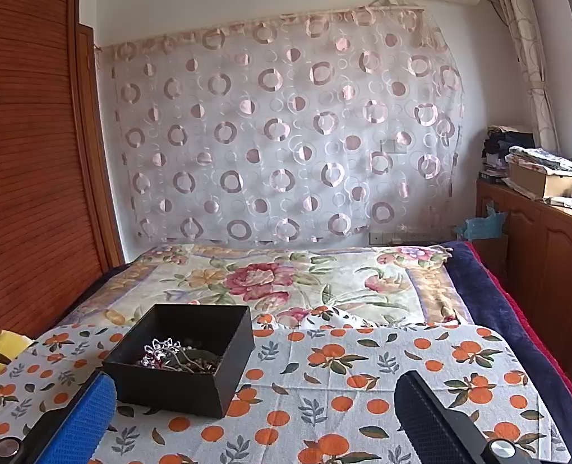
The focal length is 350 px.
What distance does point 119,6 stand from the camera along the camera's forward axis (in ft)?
6.347

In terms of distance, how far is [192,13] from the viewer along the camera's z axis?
1943 millimetres

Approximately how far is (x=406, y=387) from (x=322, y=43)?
2208 millimetres

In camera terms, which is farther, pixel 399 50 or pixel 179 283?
pixel 399 50

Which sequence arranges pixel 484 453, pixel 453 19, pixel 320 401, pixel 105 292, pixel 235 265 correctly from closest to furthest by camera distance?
pixel 484 453, pixel 320 401, pixel 105 292, pixel 235 265, pixel 453 19

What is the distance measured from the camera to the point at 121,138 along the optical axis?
7.124 ft

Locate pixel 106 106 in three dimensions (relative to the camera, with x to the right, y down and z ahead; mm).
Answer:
(-1234, -939, 2108)

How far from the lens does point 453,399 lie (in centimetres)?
28.2

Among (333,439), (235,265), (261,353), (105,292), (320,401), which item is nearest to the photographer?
(333,439)

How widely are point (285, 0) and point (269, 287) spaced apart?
6.034 feet

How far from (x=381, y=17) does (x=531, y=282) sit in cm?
174.2

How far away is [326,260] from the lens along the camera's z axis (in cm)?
139.0

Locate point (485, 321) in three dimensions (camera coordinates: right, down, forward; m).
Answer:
(0.585, 0.236, 0.860)

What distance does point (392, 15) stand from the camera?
181.0 centimetres

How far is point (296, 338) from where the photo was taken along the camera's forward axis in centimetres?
41.2

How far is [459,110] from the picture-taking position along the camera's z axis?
1926 mm

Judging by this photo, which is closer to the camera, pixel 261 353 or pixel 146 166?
pixel 261 353

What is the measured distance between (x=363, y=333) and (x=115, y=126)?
2.333m

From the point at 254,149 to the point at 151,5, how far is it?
4.414 ft

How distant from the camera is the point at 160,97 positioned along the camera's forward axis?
2083 millimetres

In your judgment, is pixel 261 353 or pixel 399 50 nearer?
pixel 261 353

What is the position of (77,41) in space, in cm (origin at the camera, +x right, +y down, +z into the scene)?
(-86.5, -87.5, 113.9)

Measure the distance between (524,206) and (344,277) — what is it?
3.649ft
